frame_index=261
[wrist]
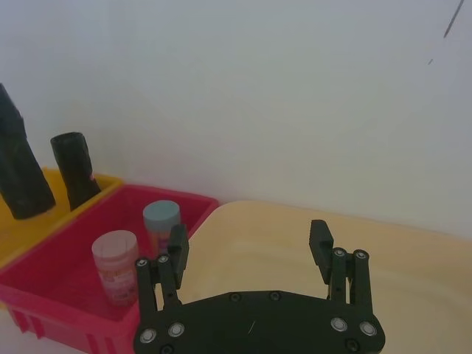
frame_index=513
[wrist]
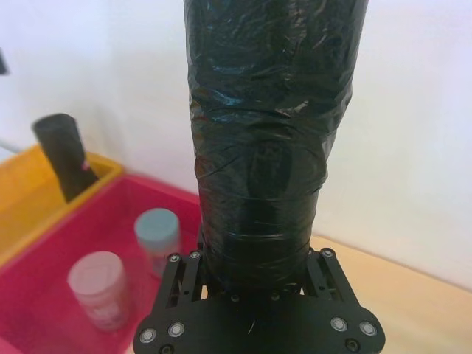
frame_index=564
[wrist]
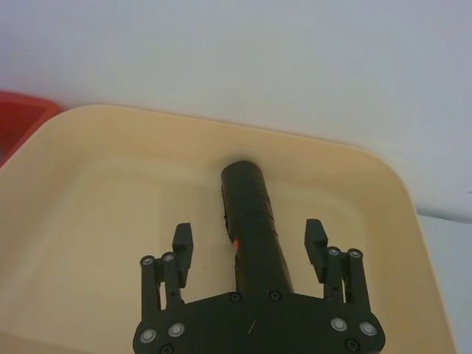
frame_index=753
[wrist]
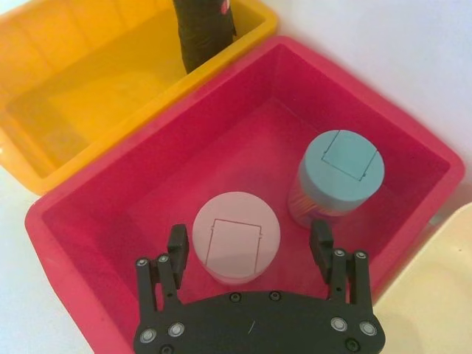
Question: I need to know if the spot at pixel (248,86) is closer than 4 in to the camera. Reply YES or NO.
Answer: NO

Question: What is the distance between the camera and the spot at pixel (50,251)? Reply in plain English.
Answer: The depth of the spot at pixel (50,251) is 6.6 in.

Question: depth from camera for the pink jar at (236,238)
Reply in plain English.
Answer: From the lens, the pink jar at (236,238) is about 6.3 in away.

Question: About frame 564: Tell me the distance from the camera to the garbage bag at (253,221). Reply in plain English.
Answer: The z-distance from the camera to the garbage bag at (253,221) is 9.9 in.

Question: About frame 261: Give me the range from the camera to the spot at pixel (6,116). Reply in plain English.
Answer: Measured from the camera, the spot at pixel (6,116) is 11.9 in away.

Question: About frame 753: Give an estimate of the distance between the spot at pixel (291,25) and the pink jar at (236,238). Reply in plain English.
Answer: The direct distance between the spot at pixel (291,25) and the pink jar at (236,238) works out to 7.8 in.

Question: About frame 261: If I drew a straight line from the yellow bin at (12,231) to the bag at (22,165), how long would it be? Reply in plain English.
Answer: Between the yellow bin at (12,231) and the bag at (22,165), the distance is 8.1 in.

